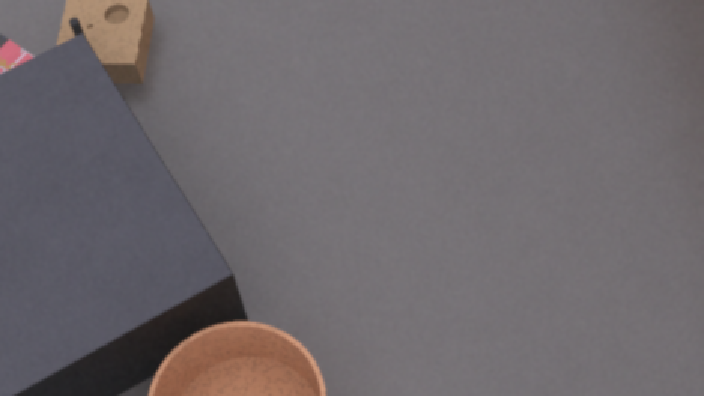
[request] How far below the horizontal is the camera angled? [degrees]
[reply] About 60°.
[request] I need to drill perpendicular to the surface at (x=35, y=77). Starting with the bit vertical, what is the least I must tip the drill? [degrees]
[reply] About 0°.
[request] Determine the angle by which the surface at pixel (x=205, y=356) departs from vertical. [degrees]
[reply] About 3°.
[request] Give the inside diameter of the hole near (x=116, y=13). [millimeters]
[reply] About 21 millimetres.
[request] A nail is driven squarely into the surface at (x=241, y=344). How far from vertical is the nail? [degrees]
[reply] About 88°.
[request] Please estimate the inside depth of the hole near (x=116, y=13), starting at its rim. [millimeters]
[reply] About 8 millimetres.
